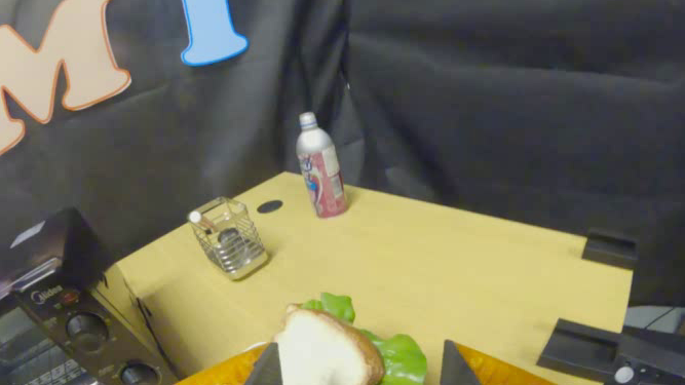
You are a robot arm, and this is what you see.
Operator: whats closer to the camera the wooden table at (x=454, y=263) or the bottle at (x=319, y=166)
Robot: the wooden table
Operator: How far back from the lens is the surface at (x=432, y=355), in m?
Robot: 0.28 m.
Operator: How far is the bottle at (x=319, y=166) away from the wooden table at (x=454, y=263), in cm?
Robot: Looks like 29 cm.
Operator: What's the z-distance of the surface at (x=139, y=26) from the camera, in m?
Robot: About 0.54 m.
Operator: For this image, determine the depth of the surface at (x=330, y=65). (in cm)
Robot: 95 cm from the camera.
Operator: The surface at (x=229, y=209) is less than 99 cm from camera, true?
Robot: yes
